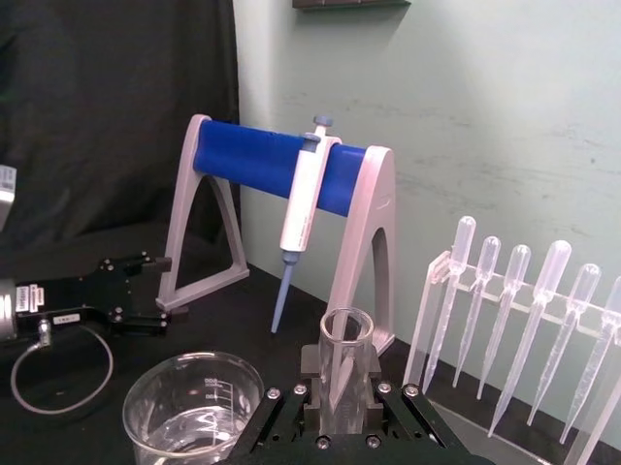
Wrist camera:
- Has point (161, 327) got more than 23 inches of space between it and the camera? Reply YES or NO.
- NO.
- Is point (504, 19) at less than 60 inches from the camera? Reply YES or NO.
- YES.
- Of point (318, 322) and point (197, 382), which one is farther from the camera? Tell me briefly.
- Point (318, 322).
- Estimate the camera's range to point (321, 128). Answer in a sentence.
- I'd estimate 14.9 inches.
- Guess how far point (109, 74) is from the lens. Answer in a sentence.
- It's roughly 27.9 inches from the lens.
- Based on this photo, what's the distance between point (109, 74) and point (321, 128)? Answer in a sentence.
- They're about 21.4 inches apart.
